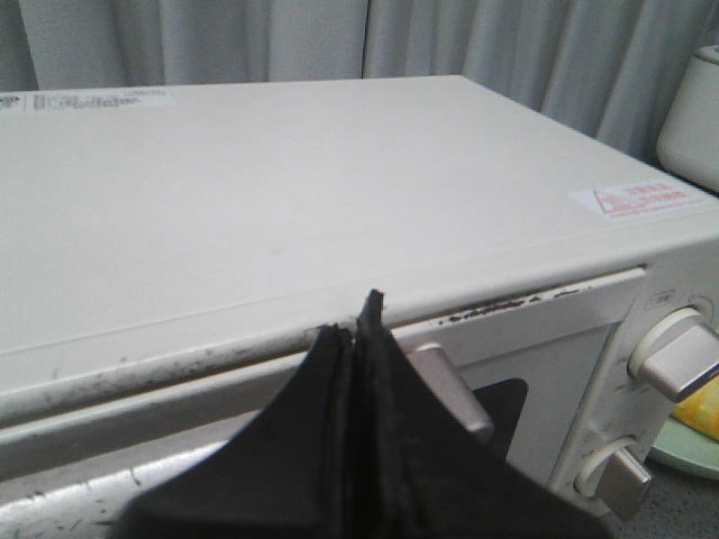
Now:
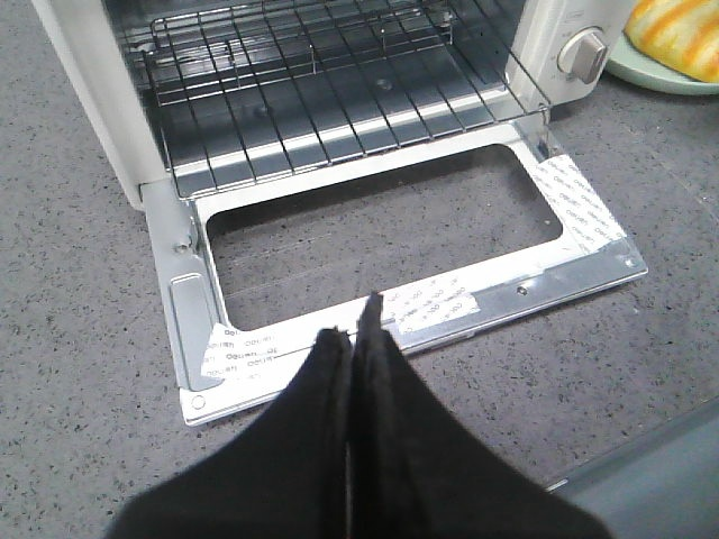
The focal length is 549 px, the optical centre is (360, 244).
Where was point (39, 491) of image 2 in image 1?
out of view
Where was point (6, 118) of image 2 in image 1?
out of view
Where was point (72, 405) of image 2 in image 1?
out of view
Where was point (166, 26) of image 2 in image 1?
out of view
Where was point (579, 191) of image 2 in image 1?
out of view
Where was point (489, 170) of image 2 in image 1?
out of view
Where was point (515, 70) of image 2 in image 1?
hidden
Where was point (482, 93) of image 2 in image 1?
hidden
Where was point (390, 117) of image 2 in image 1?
out of view
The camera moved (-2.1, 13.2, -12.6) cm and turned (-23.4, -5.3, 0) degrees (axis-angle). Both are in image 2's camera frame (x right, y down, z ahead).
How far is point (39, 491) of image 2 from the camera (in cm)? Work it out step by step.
Match in image 1: out of view, so can't triangulate
Estimated depth ≈ 29.2 cm
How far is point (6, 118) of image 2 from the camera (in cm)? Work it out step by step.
Match in image 1: out of view, so can't triangulate
Estimated depth ≈ 45.4 cm
